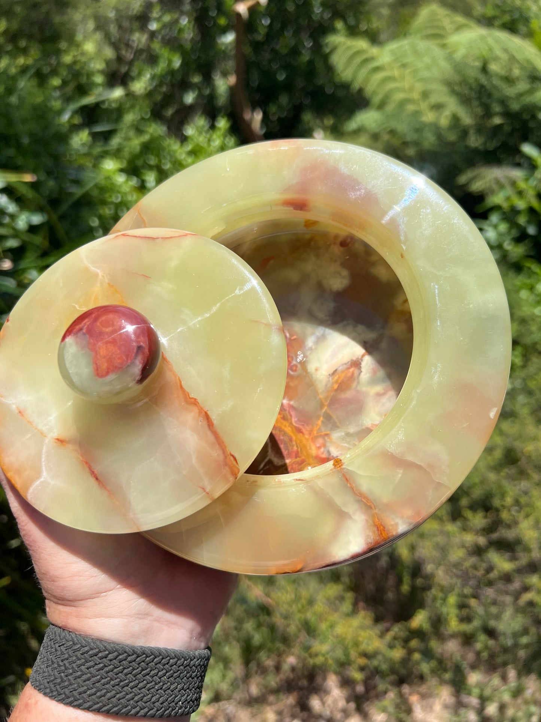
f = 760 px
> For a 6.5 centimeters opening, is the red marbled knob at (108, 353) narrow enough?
yes
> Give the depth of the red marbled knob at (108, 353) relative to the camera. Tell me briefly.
Estimated at 26.6 centimeters.
